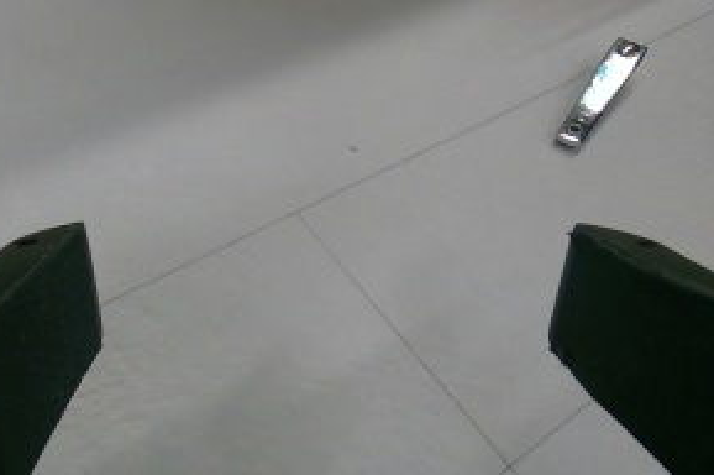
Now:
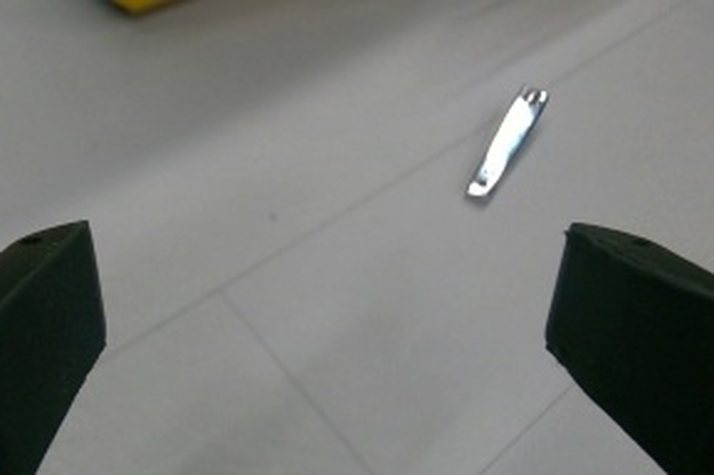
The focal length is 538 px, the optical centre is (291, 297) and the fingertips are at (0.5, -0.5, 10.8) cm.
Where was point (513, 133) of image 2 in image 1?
[605, 87]
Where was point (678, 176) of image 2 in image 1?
out of view
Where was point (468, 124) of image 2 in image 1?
[557, 75]
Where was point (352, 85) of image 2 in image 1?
[433, 32]
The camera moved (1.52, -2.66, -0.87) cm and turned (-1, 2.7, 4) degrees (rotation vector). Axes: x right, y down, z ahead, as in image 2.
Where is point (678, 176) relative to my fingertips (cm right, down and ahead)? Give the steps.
Same point in image 1: out of view, so can't triangulate
Depth by eye ≈ 21.2 cm
Right of the camera ≈ 15.4 cm
Down from the camera ≈ -4.8 cm
From the fingertips = (right, down, depth) - fingertips = (15.4, -4.8, 21.2) - (0.5, -0.5, 10.8) = (14.9, -4.3, 10.4) cm
Would closing now pinch that exact spot? no
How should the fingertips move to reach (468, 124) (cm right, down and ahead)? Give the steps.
Same point in image 1: (557, 75)
Lens distortion: small
With the camera's turn undone = (557, 75) rotated by (1, -2.7, -4) degrees = (512, 52)
Shift in y = 52 - 124 = -72 px
Pixels from centre = 52 - 297 = -245 px
Depth = (focal length · move down - pixels from centre · move ahead) / shift = (538 · (-2.66) - (-245) · (-0.87)) / (-72) = (-1431.08 - 213.15) / (-72) = -1644.23 / (-72) = 22.8 cm
Right of the camera = (x - centre x) · depth / focal length = (468 - 291) · 22.8 / 538 = 7.5 cm
Down from the camera = (y - centre y) · depth / focal length = (124 - 297) · 22.8 / 538 = -7.3 cm
From the fingertips = (right, down, depth) - fingertips = (7.5, -7.3, 22.8) - (0.5, -0.5, 10.8) = (7.0, -6.8, 12.0) cm
Would closing now pinch that exact spot? no
